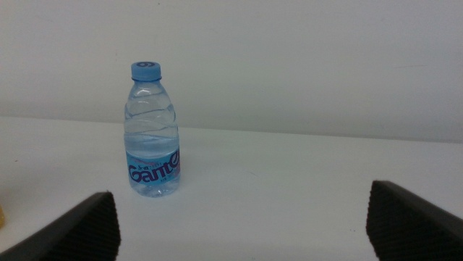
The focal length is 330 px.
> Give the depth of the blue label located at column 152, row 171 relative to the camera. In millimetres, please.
roughly 407 millimetres
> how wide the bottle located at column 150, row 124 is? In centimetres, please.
roughly 6.4 centimetres
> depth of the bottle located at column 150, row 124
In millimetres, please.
roughly 388 millimetres
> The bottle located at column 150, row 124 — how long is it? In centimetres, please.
roughly 17.1 centimetres
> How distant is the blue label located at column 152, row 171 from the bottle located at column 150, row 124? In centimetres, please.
roughly 6.1 centimetres
